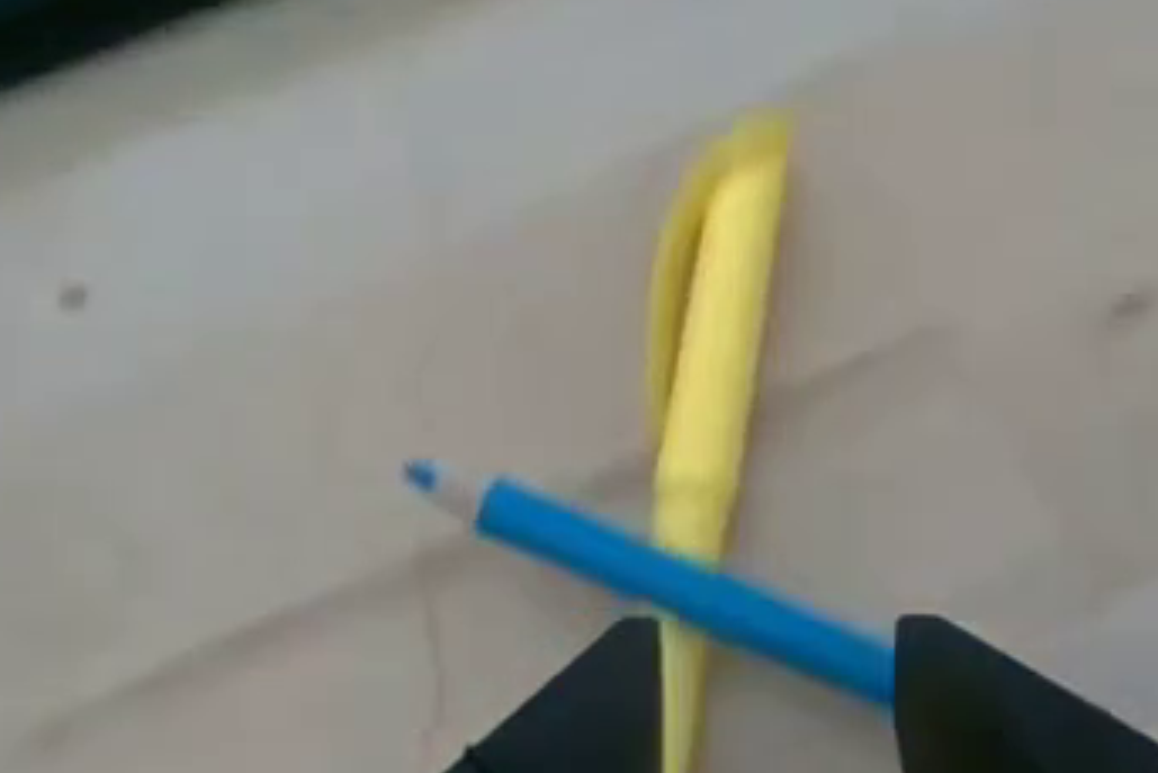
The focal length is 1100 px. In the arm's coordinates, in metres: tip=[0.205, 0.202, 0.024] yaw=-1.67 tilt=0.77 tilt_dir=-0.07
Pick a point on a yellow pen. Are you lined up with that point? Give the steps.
Yellow pen: at (727, 214)
Going straight down, the gripper lands at: (775, 742)
Offset right in the image ≈ -0.005 m
Offset up in the image ≈ 0.079 m
Image right, in the arm's axes = (cos(yaw), sin(yaw)) = (cos(-1.67), sin(-1.67)) = (-0.099, -0.995)
Image up, in the arm's axes = (-sin(yaw), cos(yaw)) = (0.995, -0.099)
Move = offset right × image right + offset up × image up = -0.005 × (-0.099, -0.995) + 0.079 × (0.995, -0.099) = (0.079, -0.003) m
New position = tip + move = (0.205, 0.202) + (0.079, -0.003) = (0.284, 0.199) m
Length of the move = √(0.079² + (-0.003)²) = 0.079 m
Lined up (within 0.02 m)? 0.079 ≥ 0.02, so no
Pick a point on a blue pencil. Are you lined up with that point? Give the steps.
Blue pencil: at (741, 612)
Going straight down, the gripper lands at: (775, 742)
Offset right in the image ≈ -0.004 m
Offset up in the image ≈ 0.015 m
Image right, in the arm's axes = (cos(yaw), sin(yaw)) = (cos(-1.67), sin(-1.67)) = (-0.099, -0.995)
Image up, in the arm's axes = (-sin(yaw), cos(yaw)) = (0.995, -0.099)
Move = offset right × image right + offset up × image up = -0.004 × (-0.099, -0.995) + 0.015 × (0.995, -0.099) = (0.015, 0.002) m
New position = tip + move = (0.205, 0.202) + (0.015, 0.002) = (0.220, 0.204) m
Length of the move = √(0.015² + 0.002²) = 0.015 m
Lined up (within 0.02 m)? 0.015 < 0.02, so yes
